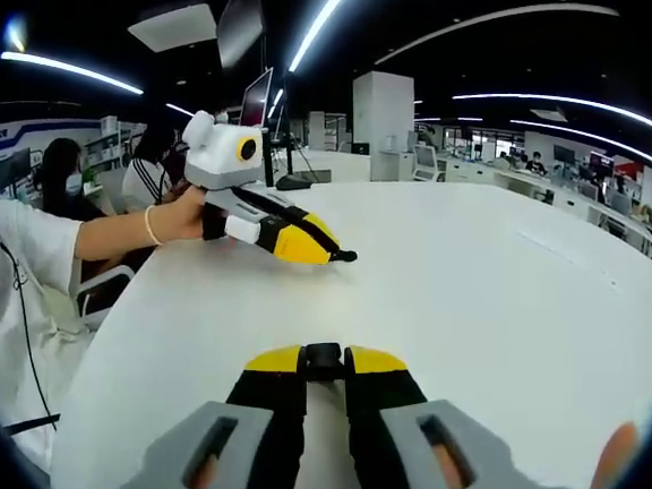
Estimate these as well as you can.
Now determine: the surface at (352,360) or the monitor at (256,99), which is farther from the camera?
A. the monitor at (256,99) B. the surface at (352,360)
A
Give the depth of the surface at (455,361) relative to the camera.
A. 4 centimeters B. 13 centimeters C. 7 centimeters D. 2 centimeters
B
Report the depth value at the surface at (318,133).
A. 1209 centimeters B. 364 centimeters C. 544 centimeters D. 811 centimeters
C
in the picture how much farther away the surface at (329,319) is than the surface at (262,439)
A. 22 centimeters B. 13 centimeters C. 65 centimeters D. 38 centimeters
B
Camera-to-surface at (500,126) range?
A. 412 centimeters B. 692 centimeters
A
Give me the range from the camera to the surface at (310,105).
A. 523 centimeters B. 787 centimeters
A
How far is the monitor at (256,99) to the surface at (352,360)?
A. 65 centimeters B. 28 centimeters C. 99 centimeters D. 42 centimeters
C
